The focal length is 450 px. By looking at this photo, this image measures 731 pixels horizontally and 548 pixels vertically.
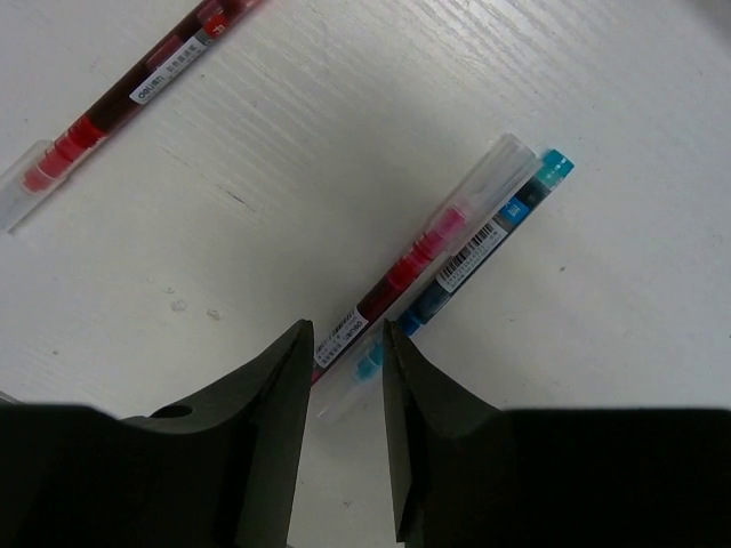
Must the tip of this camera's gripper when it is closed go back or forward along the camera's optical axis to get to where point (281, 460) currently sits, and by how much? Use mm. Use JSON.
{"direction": "back", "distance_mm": 52}

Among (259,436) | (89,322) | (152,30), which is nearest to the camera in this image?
(259,436)

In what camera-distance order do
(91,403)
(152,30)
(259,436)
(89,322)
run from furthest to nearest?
1. (91,403)
2. (89,322)
3. (152,30)
4. (259,436)

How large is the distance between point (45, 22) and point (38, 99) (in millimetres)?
25

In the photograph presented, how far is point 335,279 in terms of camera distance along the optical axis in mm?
176

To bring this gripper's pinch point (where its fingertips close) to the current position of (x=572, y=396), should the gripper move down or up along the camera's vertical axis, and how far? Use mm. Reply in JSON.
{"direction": "down", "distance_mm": 34}

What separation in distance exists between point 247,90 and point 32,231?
0.107m

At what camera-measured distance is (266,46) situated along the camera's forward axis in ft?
0.463

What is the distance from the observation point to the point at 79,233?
0.576 feet

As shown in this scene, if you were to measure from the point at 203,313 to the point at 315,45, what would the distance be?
11.3 cm

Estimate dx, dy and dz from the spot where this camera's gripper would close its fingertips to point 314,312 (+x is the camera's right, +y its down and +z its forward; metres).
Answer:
(-0.015, -0.004, 0.034)

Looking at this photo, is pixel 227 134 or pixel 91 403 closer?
pixel 227 134

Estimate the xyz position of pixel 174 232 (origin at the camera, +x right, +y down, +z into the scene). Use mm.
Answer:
(-74, -19, 172)

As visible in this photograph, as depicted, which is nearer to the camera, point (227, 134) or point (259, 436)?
point (259, 436)

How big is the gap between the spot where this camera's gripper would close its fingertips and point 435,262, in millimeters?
43

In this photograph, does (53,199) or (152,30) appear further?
(53,199)

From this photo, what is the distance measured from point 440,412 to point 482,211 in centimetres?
9.9

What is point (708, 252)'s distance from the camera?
160mm

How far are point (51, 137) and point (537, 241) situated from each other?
18.0cm

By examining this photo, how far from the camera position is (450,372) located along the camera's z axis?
0.627 ft

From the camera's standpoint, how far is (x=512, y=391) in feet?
0.633

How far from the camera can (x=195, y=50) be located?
0.458 feet

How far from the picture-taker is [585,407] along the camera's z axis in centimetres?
19.4

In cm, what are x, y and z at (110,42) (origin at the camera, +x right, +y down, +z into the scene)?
(-8.3, -7.8, 14.4)

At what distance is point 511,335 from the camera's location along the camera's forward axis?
0.181 metres

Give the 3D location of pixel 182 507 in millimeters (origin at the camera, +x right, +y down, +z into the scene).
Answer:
(-22, 28, 54)

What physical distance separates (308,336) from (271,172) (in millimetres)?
60
